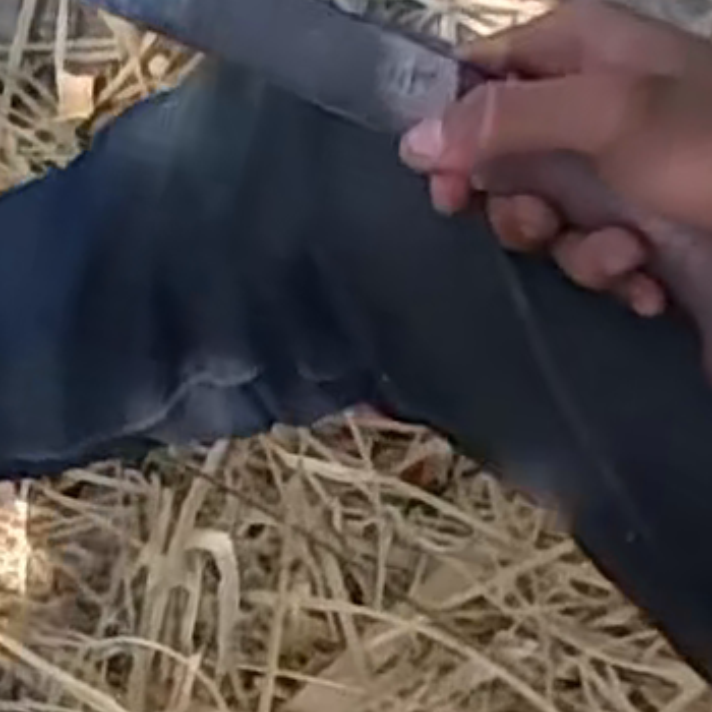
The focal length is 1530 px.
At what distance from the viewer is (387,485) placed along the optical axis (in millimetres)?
817

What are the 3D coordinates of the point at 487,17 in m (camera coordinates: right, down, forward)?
(0.081, -0.210, 0.947)

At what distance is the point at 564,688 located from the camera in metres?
0.779

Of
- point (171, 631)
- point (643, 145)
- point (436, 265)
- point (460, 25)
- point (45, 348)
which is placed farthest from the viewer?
point (460, 25)

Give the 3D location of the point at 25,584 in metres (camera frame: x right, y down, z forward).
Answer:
(-0.174, 0.120, 0.807)

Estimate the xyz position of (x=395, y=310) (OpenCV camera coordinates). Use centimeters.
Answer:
(1.3, -1.6, 52.1)

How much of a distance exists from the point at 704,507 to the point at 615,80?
15.1 cm

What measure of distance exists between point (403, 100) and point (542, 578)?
37.6 centimetres

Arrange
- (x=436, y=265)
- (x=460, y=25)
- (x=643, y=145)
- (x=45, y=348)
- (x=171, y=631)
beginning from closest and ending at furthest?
(x=643, y=145)
(x=436, y=265)
(x=45, y=348)
(x=171, y=631)
(x=460, y=25)

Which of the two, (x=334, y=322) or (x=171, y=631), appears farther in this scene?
(x=171, y=631)

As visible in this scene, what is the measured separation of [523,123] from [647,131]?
0.034 metres

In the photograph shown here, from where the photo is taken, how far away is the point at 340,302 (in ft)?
1.744

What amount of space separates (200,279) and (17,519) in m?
0.290

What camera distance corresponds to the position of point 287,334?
55.7 cm

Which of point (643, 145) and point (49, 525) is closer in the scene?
point (643, 145)

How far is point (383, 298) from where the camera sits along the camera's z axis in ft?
1.705

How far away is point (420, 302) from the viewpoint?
515 millimetres

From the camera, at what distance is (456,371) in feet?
1.719

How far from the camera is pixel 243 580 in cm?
79.3

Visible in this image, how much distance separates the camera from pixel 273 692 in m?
0.779

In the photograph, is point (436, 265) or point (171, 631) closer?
point (436, 265)

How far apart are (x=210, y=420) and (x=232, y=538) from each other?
0.636 ft

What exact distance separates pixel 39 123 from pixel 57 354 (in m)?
0.311
